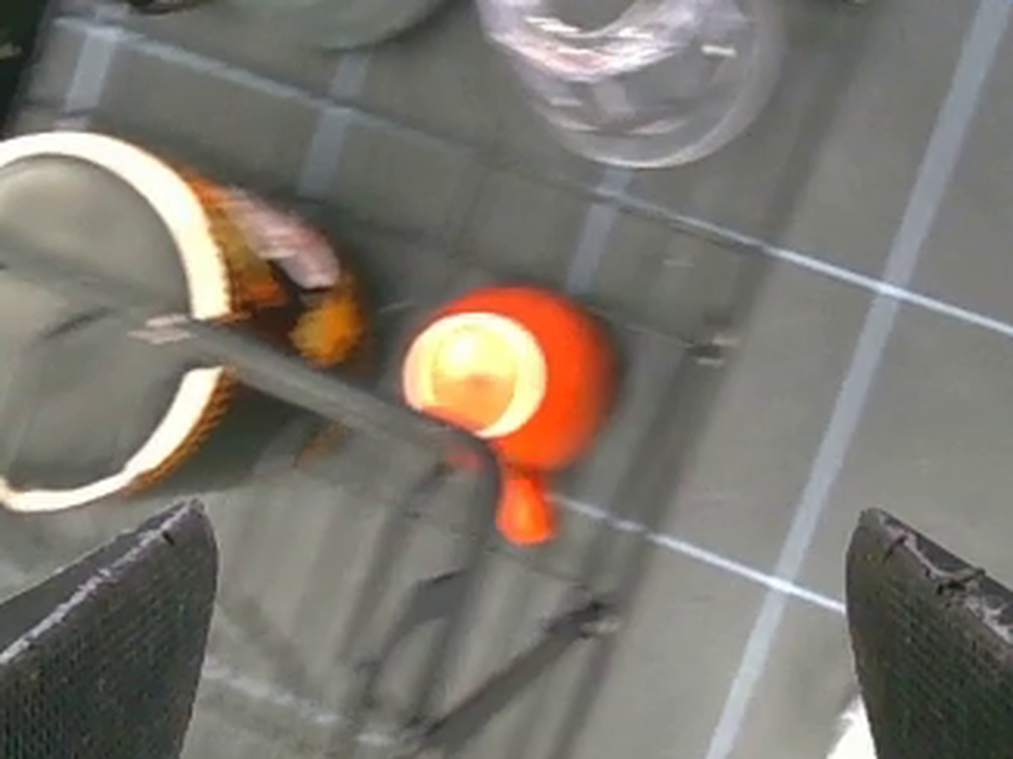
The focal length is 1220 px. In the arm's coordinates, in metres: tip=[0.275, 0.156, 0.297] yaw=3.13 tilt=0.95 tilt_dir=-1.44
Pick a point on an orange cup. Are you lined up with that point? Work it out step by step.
Orange cup: at (500, 379)
Where the gripper would land if it went straight down: (697, 478)
Offset right in the picture: about -0.051 m
Offset up in the picture: about 0.030 m
Picture right, in the arm's axes = (cos(yaw), sin(yaw)) = (cos(3.13), sin(3.13)) = (-1.000, 0.012)
Picture up, in the arm's axes = (-sin(yaw), cos(yaw)) = (-0.012, -1.000)
Move = offset right * picture right + offset up * picture up = -0.051 * (-1.000, 0.012) + 0.030 * (-0.012, -1.000) = (0.051, -0.031) m
Goal = tip + move = (0.275, 0.156) + (0.051, -0.031) = (0.326, 0.125) m
Distance to move = sqrt(0.051^2 + (-0.031)^2) = 0.060 m
Lined up (within 0.02 m)? 0.060 >= 0.02, so no
